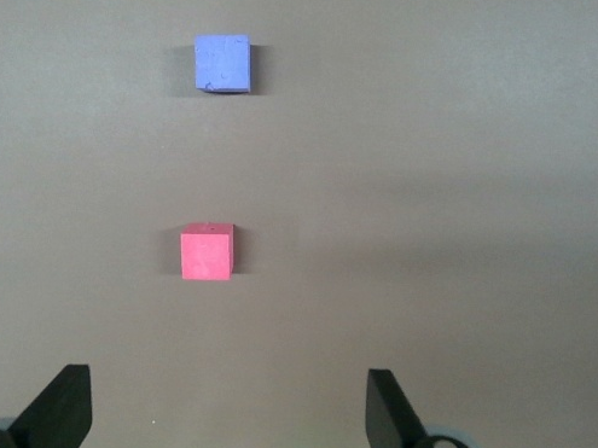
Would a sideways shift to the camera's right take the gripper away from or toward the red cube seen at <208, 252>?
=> away from
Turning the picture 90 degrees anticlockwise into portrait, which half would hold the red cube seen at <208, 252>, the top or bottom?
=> bottom
